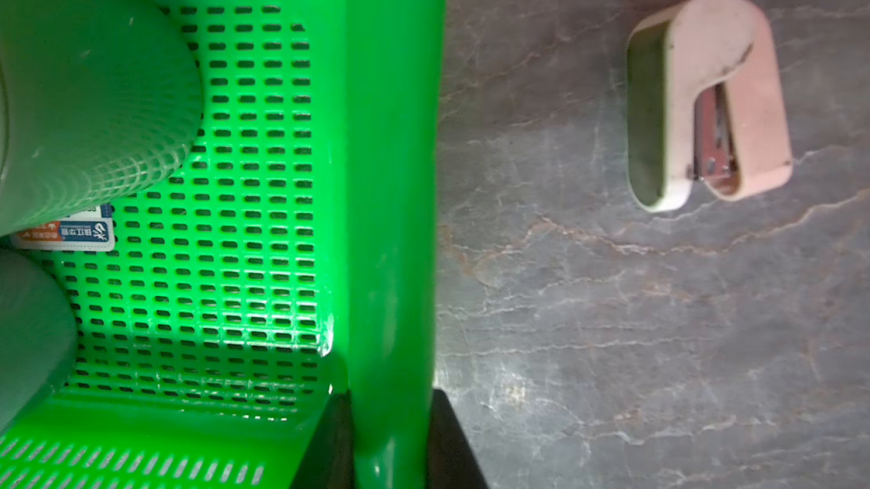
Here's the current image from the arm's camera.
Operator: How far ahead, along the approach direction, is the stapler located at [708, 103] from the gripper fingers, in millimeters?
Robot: Close to 65 millimeters.
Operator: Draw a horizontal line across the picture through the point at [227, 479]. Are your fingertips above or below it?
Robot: In the picture, the fingertips are above the point at [227, 479].
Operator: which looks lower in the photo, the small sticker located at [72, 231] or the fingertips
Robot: In the photo, the fingertips appear lower than the small sticker located at [72, 231].
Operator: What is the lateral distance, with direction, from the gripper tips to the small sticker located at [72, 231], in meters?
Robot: Something like 0.146 meters left.
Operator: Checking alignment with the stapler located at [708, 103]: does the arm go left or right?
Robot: Right for the stapler located at [708, 103].
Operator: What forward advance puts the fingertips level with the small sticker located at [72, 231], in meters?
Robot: It's 0.093 meters.
